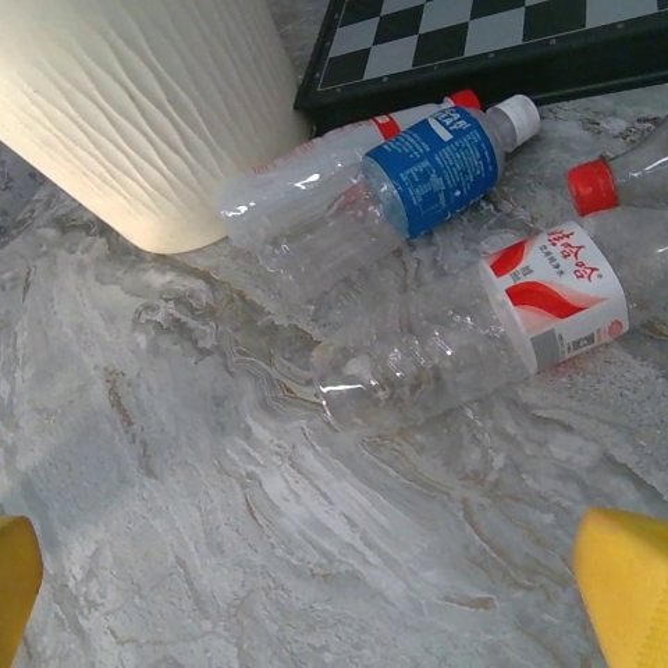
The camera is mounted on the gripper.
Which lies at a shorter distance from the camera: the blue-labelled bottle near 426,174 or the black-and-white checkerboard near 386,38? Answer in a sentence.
Of the blue-labelled bottle near 426,174 and the black-and-white checkerboard near 386,38, the shallower in depth is the blue-labelled bottle.
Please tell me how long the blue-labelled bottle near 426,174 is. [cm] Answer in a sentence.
The longest visible dimension of the blue-labelled bottle near 426,174 is 21.1 cm.
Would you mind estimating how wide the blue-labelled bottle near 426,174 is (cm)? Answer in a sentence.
The blue-labelled bottle near 426,174 measures 6.3 cm across.
